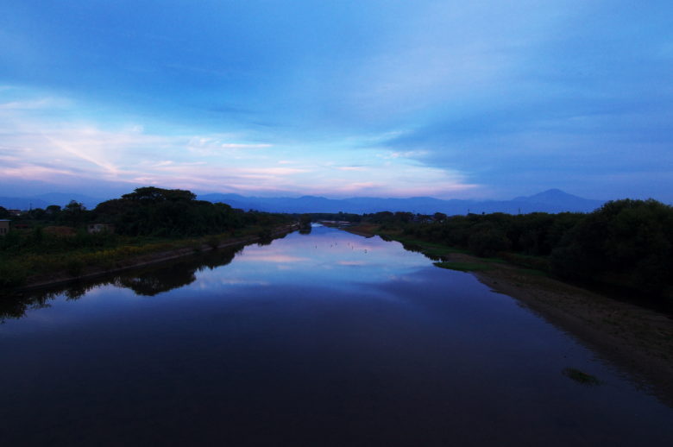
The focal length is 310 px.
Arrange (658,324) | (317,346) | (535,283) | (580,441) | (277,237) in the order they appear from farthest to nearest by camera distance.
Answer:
(277,237)
(535,283)
(658,324)
(317,346)
(580,441)

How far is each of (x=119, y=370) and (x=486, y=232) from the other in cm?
3245

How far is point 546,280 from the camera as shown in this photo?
66.0 ft

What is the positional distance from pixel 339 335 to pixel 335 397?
142 inches

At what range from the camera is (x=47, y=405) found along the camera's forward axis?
21.8 feet

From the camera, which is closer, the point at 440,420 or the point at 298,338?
the point at 440,420

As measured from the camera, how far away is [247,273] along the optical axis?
22688 mm

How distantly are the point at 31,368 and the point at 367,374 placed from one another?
29.2 feet

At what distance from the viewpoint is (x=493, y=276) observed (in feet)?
70.5

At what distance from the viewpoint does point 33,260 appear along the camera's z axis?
18359 millimetres

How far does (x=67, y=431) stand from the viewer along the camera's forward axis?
584 cm

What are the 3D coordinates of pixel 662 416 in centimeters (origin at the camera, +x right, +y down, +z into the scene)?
(663, 393, 639)

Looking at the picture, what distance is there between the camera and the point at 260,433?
5.80 meters

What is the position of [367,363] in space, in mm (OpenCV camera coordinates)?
(831, 3804, 8508)

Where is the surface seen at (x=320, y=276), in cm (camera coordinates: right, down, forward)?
(-107, 355, 2097)

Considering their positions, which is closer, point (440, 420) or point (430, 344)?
point (440, 420)

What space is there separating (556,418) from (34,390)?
11.4 m

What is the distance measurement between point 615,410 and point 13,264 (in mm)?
24333

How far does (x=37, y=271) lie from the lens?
57.1ft

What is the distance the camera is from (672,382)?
7.54 metres

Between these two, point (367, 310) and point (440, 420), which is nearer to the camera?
point (440, 420)

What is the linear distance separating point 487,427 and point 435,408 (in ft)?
3.29

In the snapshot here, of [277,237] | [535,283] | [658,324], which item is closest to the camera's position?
[658,324]
